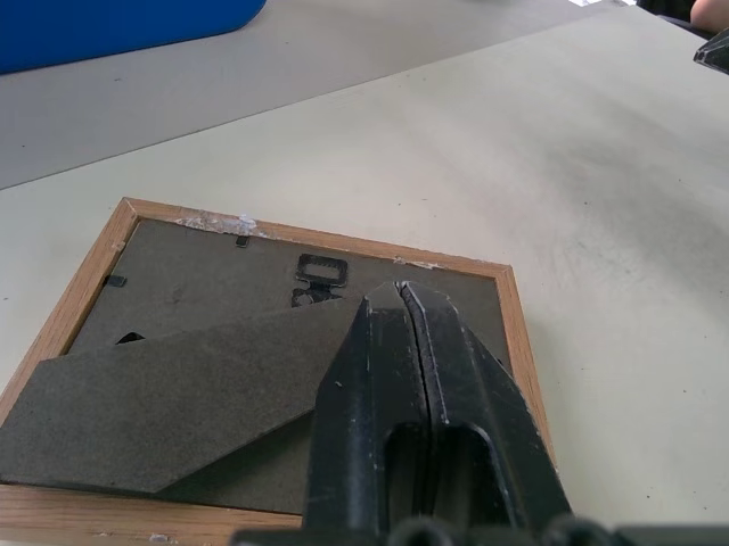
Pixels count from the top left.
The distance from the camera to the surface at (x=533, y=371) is 0.171 meters.
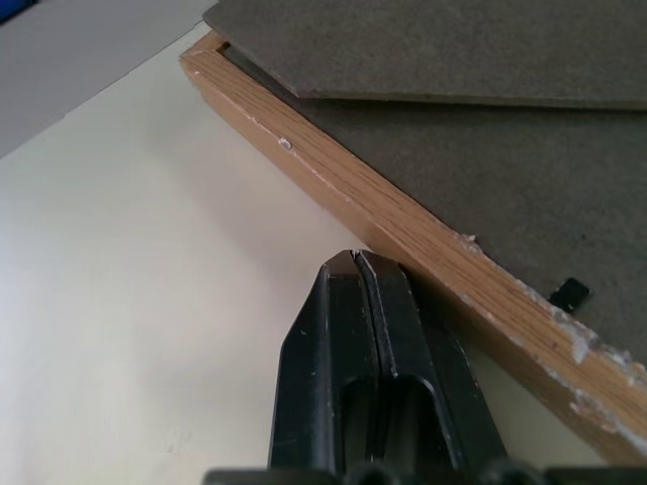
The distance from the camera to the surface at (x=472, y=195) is 0.085 meters.
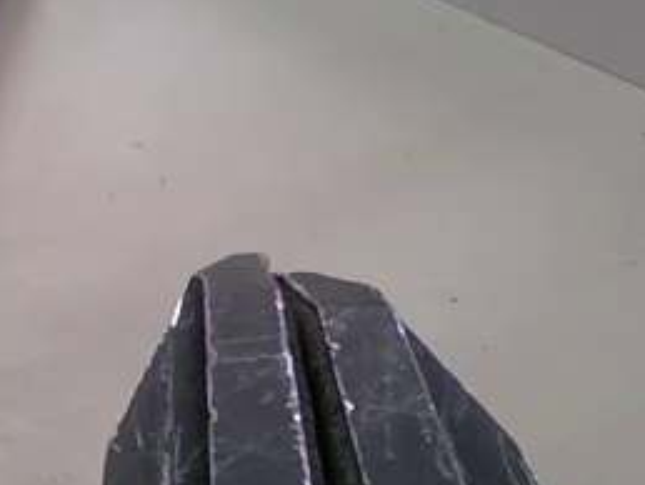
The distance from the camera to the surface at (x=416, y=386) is 0.074 meters.
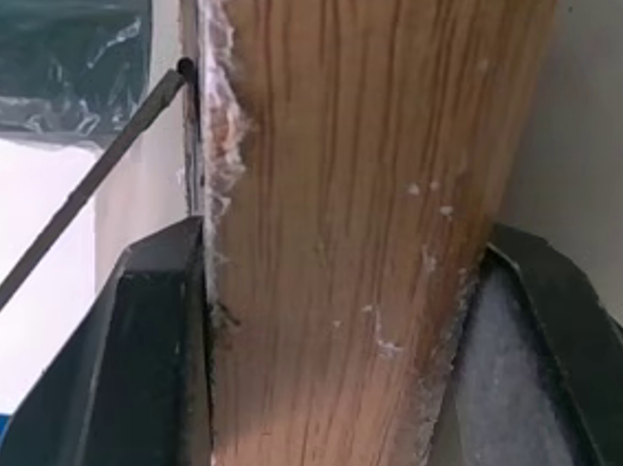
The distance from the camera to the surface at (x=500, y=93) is 0.073 meters.
